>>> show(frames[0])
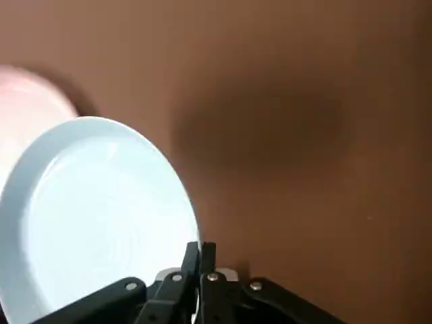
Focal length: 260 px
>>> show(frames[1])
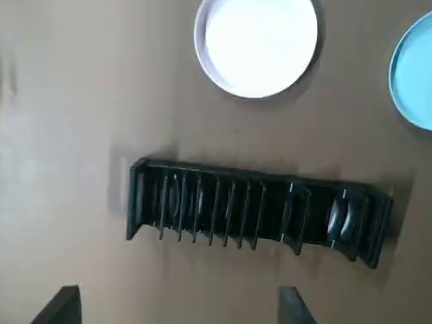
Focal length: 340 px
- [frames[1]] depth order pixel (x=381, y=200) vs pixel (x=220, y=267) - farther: Pixel (x=220, y=267).
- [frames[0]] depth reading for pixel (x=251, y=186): 36.1cm.
